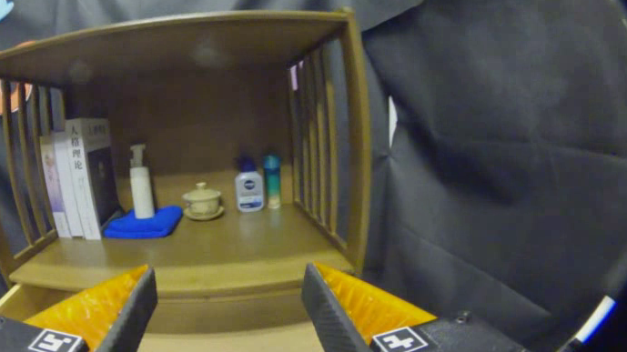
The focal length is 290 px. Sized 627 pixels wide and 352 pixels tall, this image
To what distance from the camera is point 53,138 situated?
372mm

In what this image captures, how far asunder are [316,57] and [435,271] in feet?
2.523

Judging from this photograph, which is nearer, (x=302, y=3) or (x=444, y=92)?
(x=444, y=92)

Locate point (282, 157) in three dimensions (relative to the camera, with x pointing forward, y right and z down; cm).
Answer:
(67.9, -7.1, -4.8)

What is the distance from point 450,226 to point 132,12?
4.235ft

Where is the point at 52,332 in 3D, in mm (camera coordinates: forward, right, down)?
(49, -73, 60)

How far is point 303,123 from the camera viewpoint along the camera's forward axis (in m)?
0.571

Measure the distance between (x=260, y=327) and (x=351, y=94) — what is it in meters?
0.417

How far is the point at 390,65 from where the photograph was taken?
889 millimetres

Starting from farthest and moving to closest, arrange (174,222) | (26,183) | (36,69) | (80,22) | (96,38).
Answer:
(80,22) → (174,222) → (26,183) → (36,69) → (96,38)

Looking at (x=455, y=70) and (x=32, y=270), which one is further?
(x=455, y=70)

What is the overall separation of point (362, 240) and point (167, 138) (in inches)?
18.88

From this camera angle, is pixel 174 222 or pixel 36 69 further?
pixel 174 222

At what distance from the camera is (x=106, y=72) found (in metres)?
0.418

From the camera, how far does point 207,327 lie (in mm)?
394

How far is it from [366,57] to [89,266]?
1.064 metres

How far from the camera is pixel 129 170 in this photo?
1.869 ft

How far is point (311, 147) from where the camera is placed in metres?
0.536

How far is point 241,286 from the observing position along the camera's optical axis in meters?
0.352

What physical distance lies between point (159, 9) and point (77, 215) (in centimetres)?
83.1

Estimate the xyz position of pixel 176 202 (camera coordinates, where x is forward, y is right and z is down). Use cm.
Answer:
(62.2, -31.0, 7.5)

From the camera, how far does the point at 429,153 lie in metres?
0.843

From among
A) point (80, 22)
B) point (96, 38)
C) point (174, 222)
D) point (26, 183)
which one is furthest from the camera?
point (80, 22)
